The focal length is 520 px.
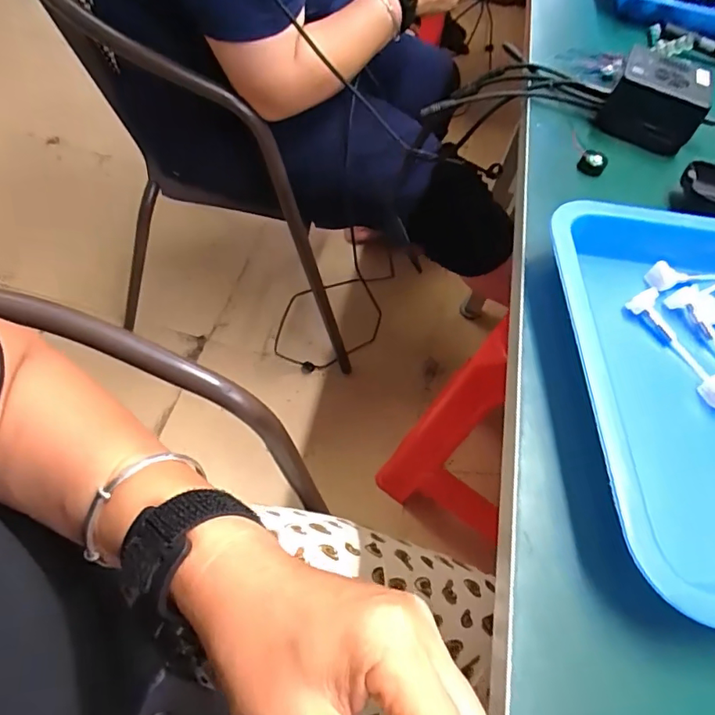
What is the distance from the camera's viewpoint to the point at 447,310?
1.357m

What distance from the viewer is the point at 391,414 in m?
1.052

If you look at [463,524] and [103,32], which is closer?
[103,32]

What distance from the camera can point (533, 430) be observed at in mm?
284

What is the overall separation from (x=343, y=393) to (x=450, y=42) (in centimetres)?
161.2

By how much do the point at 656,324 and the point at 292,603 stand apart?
281 mm

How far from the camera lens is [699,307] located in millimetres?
335

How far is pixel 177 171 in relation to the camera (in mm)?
890

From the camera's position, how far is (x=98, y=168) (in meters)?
1.570

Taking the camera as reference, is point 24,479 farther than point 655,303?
No

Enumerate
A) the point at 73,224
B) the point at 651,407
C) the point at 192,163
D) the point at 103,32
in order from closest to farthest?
1. the point at 651,407
2. the point at 103,32
3. the point at 192,163
4. the point at 73,224

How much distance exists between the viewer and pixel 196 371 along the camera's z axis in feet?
1.366

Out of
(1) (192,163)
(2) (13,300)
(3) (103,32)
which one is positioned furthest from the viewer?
(1) (192,163)

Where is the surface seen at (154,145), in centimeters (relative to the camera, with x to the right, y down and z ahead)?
(-34.2, -35.7, 86.9)

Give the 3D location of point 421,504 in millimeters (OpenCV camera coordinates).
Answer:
(113, 261, 919)

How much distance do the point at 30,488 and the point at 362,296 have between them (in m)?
0.847

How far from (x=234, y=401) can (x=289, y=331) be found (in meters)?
0.757

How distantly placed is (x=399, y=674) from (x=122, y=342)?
327 millimetres

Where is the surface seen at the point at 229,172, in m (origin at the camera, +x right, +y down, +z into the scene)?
(-0.206, -0.298, 0.832)

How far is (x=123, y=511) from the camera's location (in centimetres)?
24.5

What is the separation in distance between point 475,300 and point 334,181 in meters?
0.601

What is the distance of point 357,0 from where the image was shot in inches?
27.57

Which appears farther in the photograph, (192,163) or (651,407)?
(192,163)
